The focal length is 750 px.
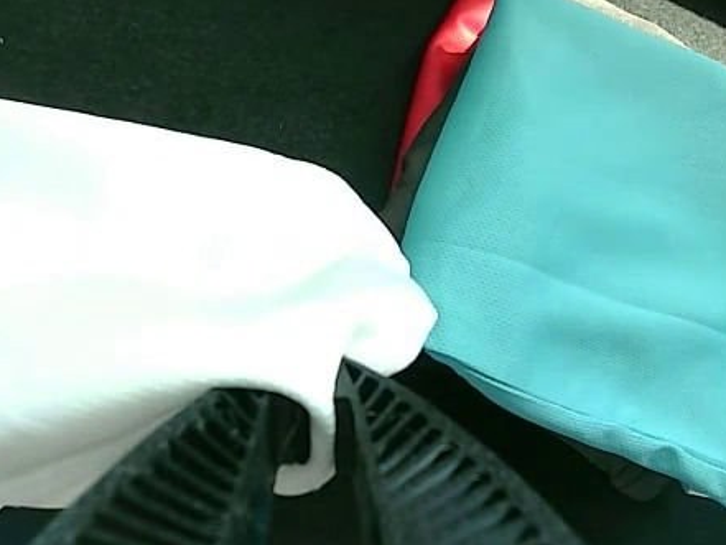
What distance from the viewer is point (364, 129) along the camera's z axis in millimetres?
293

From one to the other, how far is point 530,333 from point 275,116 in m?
0.13

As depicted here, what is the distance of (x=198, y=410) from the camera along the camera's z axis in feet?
0.37

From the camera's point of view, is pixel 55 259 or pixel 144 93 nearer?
pixel 55 259

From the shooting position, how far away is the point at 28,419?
13.3cm

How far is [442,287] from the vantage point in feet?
0.73

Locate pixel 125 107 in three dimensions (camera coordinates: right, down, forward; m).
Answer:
(-0.086, -0.059, 0.267)

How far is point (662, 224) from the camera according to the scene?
25.0 centimetres

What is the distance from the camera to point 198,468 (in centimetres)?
10.0

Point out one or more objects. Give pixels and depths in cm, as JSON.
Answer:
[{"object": "teal shirt", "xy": [632, 262], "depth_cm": 24.4}]

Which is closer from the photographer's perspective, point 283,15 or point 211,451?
point 211,451

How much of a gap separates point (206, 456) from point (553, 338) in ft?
0.49

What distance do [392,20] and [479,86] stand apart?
76mm

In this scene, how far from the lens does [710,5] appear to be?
0.35 metres

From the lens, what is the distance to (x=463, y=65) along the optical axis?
0.28 metres

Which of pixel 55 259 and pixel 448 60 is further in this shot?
pixel 448 60

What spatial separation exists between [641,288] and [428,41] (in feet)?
0.44

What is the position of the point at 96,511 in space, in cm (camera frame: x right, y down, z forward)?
(-3.2, 2.9, 9.1)
